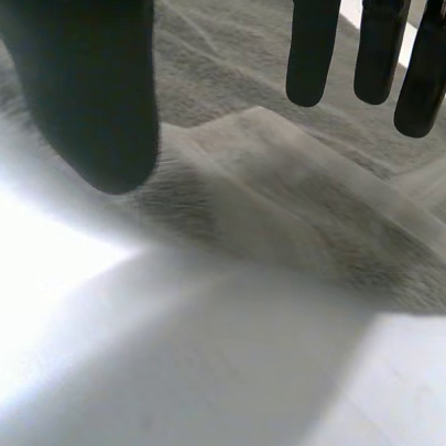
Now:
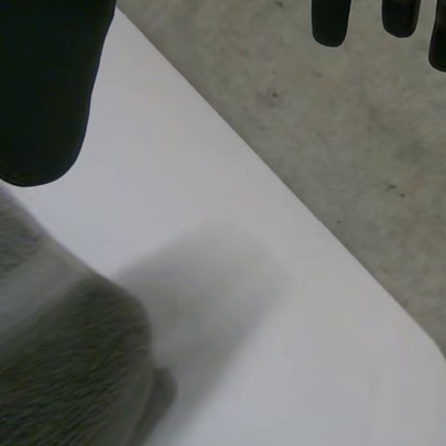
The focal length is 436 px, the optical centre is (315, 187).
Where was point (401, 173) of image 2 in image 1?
out of view
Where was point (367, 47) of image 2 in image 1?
out of view
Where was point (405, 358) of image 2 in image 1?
out of view
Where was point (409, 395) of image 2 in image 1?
out of view
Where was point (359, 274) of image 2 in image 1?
out of view
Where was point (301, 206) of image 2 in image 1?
out of view
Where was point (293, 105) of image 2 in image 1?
out of view
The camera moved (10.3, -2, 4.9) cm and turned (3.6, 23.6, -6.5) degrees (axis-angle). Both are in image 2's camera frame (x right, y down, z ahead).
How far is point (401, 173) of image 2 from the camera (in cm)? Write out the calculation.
Same point in image 1: out of view, so can't triangulate
Depth by eye ≈ 58.1 cm
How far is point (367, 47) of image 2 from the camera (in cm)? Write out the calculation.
Same point in image 1: out of view, so can't triangulate
Depth by eye ≈ 55.6 cm
